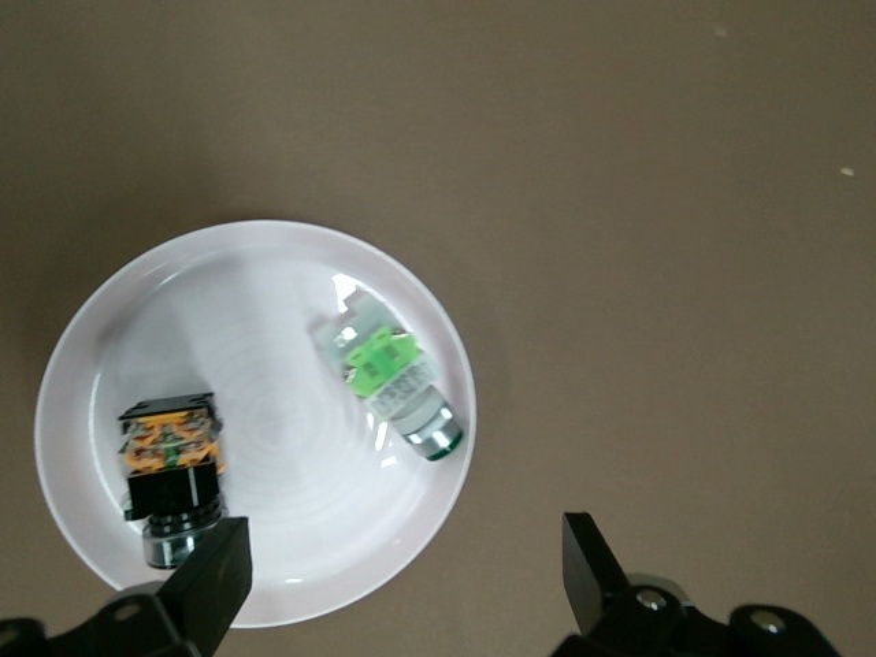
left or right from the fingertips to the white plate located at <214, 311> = left
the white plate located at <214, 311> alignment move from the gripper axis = left: 89 millimeters, up: 60 millimeters
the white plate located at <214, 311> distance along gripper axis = 78 millimeters
